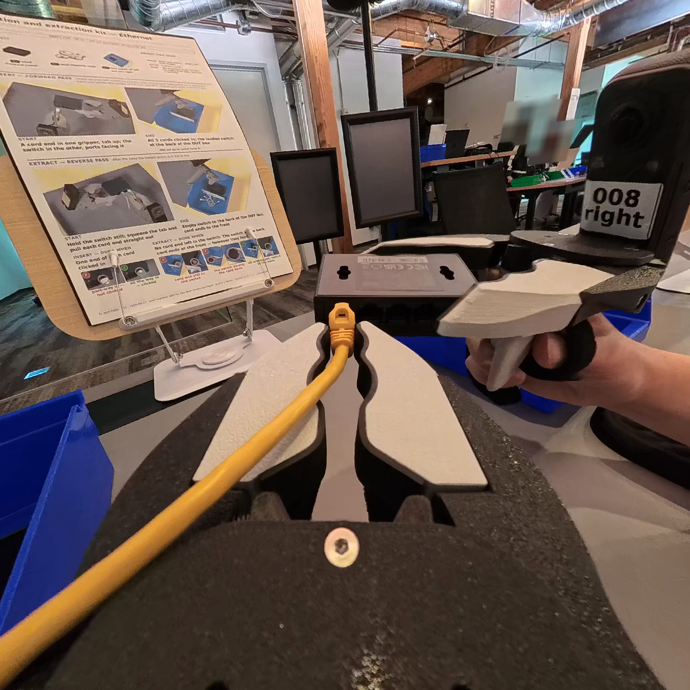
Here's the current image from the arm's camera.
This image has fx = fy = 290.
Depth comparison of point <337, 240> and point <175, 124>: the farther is point <337, 240>.
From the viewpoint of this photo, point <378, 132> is 88.5 centimetres away.
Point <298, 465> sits 6.8 centimetres from the camera.
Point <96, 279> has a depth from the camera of 36.8 centimetres.
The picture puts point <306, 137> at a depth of 434.7 centimetres.
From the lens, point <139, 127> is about 40.1 centimetres away.
